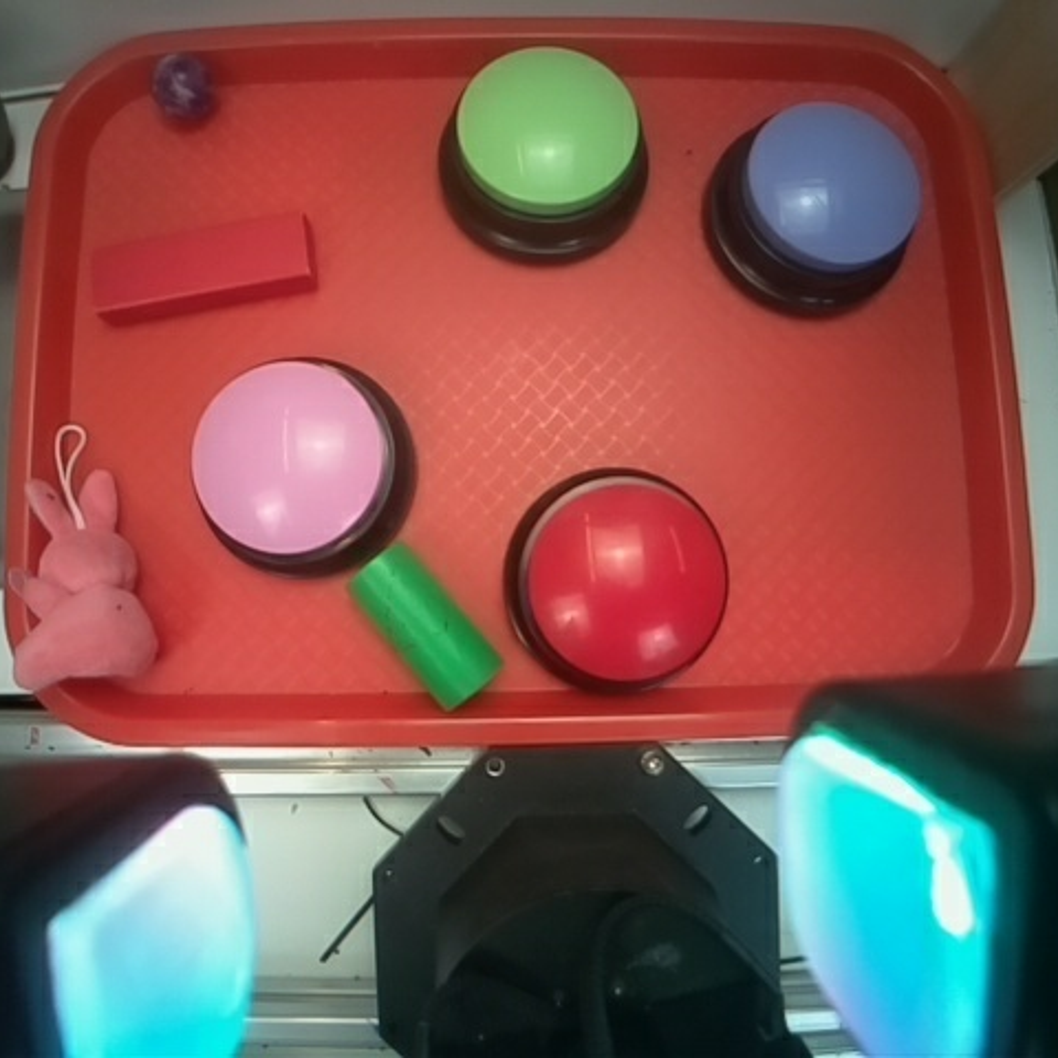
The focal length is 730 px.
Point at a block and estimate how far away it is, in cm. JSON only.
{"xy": [203, 267], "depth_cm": 28.5}
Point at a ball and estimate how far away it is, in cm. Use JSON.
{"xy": [179, 84], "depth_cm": 28.5}
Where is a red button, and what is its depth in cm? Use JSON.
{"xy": [624, 578], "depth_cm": 25.4}
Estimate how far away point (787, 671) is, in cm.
29.2
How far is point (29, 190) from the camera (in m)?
0.292
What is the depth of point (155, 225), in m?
0.303
